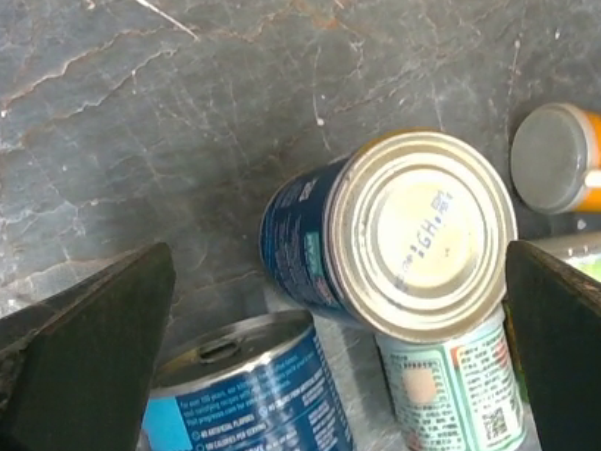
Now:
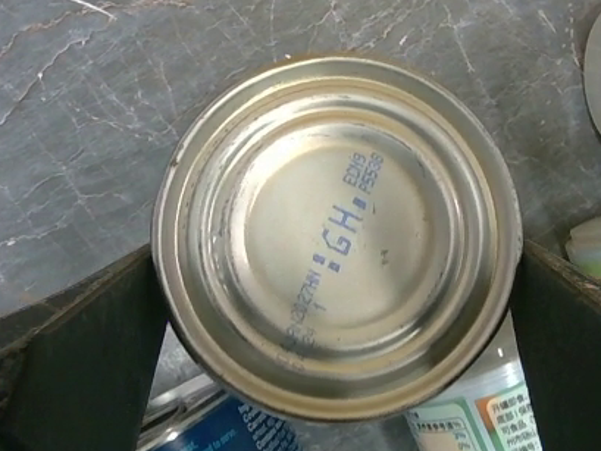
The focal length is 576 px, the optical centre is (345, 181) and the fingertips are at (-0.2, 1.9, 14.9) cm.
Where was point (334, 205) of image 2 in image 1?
[424, 219]
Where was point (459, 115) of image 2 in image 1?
[492, 177]
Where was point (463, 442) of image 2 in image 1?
[437, 375]
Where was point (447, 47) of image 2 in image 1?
[429, 112]
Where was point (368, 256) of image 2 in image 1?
[438, 251]
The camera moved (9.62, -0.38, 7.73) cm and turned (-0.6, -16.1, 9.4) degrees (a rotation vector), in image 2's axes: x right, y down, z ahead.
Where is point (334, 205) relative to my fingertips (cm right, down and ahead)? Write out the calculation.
Match in image 1: (424, 219)
Lens distortion: small
With the camera's turn undone = (424, 219) rotated by (0.6, 16.1, -9.4) degrees = (605, 187)
Disparity in x = 605 - 334 = 271 px
Pixels from centre = 605 - 345 = 260 px
Depth = (focal length * move right - pixels from centre * move ahead) / disparity = (576 * 9.62 - 260 * 7.73) / 271 = (5541.12 - 2009.8) / 271 = 3531.32 / 271 = 13.0 cm
Right of the camera = (x - centre x) * depth / focal length = (334 - 345) * 13.0 / 576 = -0.2 cm
Down from the camera = (y - centre y) * depth / focal length = (205 - 181) * 13.0 / 576 = 0.5 cm
Offset = (right, down, depth) - fingertips = (-0.2, 0.5, 13.0) - (-0.2, 1.9, 14.9) = (0.0, -1.4, -1.9) cm
Between the fingers? no
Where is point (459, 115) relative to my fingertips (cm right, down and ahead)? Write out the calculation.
Match in image 1: (492, 177)
Lens distortion: small
With the camera's turn undone = (492, 177) rotated by (0.6, 16.1, -9.4) degrees = (679, 129)
Disparity in x = 679 - 459 = 220 px
Pixels from centre = 679 - 345 = 334 px
Depth = (focal length * move right - pixels from centre * move ahead) / disparity = (576 * 9.62 - 334 * 7.73) / 220 = (5541.12 - 2581.82) / 220 = 2959.3 / 220 = 13.5 cm
Right of the camera = (x - centre x) * depth / focal length = (459 - 345) * 13.5 / 576 = 2.7 cm
Down from the camera = (y - centre y) * depth / focal length = (115 - 181) * 13.5 / 576 = -1.5 cm
Offset = (right, down, depth) - fingertips = (2.7, -1.5, 13.5) - (-0.2, 1.9, 14.9) = (2.9, -3.4, -1.4) cm
Between the fingers? no
